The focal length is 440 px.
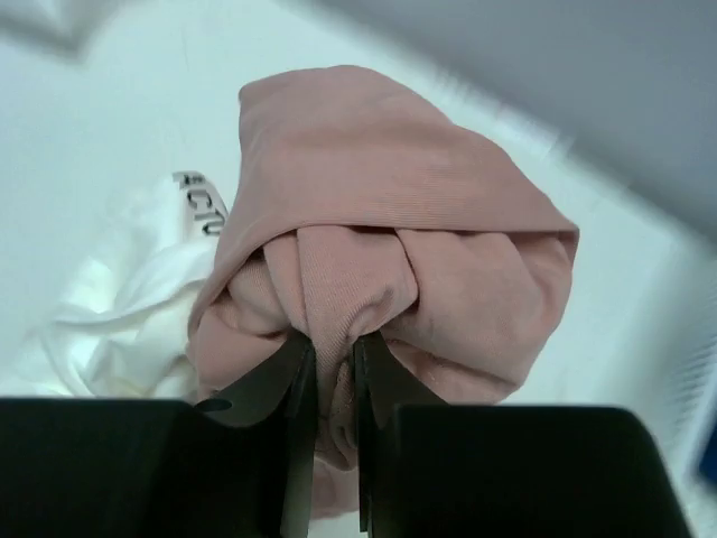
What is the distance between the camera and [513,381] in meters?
0.14

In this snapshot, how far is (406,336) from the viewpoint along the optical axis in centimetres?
13.0

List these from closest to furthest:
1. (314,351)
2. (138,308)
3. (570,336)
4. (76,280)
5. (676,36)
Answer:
(314,351), (138,308), (676,36), (76,280), (570,336)

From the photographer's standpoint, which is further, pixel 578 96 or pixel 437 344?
pixel 578 96

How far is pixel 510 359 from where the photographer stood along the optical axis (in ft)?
0.42

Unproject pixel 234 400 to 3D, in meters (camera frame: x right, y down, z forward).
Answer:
(-0.022, 0.022, 0.076)

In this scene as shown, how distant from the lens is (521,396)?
41.7 cm

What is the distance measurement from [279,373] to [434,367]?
5.9 cm

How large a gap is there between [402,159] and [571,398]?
386 millimetres

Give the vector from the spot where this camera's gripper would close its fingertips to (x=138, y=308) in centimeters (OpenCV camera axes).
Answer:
(-10.5, 0.0, 7.1)

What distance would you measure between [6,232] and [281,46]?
13.14 inches

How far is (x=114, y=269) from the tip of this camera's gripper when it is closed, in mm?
310

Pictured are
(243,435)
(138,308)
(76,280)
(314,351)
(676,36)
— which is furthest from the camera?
(76,280)

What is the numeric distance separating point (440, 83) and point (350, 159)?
16.61 inches

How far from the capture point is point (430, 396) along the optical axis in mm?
80

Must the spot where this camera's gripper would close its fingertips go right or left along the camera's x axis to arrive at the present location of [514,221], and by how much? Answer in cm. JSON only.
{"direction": "right", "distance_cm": 5.3}

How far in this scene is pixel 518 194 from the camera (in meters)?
0.13

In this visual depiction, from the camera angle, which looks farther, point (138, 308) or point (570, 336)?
point (570, 336)

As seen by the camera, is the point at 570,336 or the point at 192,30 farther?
the point at 192,30

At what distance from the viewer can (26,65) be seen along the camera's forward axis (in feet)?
1.45

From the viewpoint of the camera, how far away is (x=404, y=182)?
0.12 metres

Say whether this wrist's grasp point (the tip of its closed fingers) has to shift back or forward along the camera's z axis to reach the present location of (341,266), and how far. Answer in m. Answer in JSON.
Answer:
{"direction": "back", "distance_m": 0.032}

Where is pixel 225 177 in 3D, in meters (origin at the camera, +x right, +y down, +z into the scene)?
(-0.133, -0.098, 0.437)

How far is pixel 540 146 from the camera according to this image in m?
0.49

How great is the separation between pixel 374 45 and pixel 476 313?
464mm

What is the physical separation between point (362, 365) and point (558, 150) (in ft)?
1.56

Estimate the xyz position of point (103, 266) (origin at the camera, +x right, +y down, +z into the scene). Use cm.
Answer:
(-22.1, -0.8, 37.7)
